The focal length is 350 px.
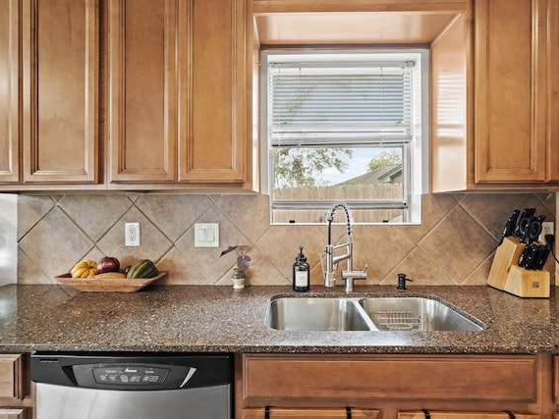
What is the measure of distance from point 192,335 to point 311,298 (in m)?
0.68

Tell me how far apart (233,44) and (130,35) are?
0.43 metres

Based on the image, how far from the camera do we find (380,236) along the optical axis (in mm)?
1801

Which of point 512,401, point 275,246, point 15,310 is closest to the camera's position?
point 512,401

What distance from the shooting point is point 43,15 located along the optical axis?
148 cm

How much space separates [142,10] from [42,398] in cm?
148

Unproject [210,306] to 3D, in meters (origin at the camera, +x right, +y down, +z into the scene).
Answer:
(-0.28, 0.40, 1.43)

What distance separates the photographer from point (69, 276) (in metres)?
1.75

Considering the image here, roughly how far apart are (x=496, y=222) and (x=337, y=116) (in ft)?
3.28

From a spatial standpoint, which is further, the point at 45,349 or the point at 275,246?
the point at 275,246

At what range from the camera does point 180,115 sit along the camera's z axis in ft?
4.75

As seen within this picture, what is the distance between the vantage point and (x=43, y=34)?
1.48 metres

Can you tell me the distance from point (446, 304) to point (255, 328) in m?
0.86

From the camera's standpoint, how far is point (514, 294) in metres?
1.55

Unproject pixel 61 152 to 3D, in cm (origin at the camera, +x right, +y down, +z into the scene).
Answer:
(-92, -24, 148)

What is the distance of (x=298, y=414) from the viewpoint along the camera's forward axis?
105 centimetres

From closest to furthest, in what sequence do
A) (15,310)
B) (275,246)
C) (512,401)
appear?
(512,401) < (15,310) < (275,246)

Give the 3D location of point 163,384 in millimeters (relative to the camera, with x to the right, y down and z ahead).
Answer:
(-346, 522, 1044)

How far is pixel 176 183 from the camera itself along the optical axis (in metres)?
1.48

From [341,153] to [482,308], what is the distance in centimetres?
103

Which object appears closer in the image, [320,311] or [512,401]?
[512,401]

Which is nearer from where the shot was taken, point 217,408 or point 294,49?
point 217,408

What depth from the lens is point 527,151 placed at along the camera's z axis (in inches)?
55.4
